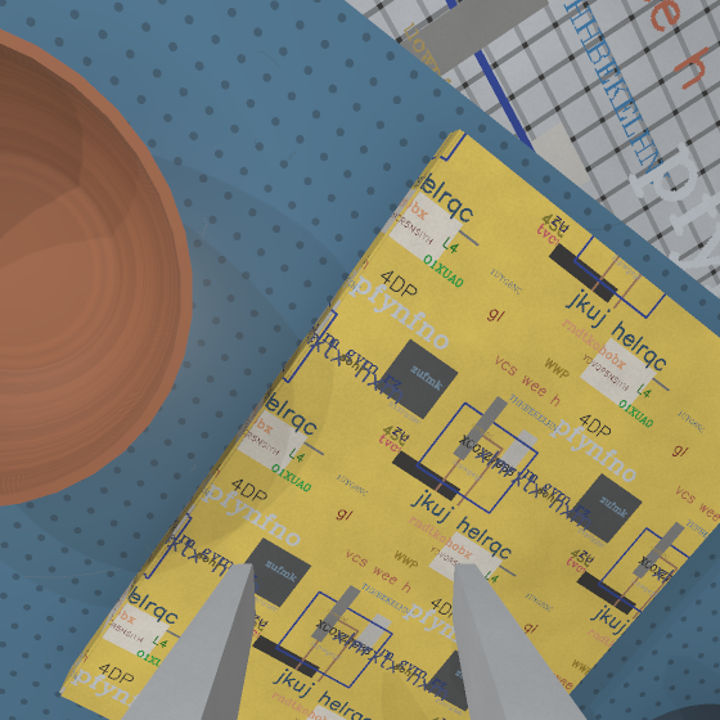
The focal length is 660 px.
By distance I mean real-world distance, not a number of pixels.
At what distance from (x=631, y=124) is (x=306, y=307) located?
0.397 ft

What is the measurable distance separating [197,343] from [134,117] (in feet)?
0.24

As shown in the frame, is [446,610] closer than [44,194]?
No

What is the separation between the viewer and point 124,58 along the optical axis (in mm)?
194

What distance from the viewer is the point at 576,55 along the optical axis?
205 millimetres

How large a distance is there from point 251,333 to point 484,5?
0.409 feet

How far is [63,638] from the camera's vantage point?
23.9 centimetres

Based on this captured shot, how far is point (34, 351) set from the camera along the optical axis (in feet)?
0.68

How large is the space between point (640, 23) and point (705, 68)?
0.03m

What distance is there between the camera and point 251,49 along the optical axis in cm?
19.6

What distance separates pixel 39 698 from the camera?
24.5cm

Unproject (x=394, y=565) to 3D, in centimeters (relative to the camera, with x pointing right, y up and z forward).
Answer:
(1.2, -7.1, 22.8)

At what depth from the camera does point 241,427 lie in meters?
0.23

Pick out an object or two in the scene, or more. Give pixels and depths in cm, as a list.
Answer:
- book [439, 459]: 22.0 cm

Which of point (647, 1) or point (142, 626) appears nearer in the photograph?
point (647, 1)

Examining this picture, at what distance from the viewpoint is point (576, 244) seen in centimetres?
20.5

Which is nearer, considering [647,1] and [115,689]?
[647,1]

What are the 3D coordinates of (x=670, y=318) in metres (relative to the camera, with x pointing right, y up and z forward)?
(0.101, 0.014, 0.214)
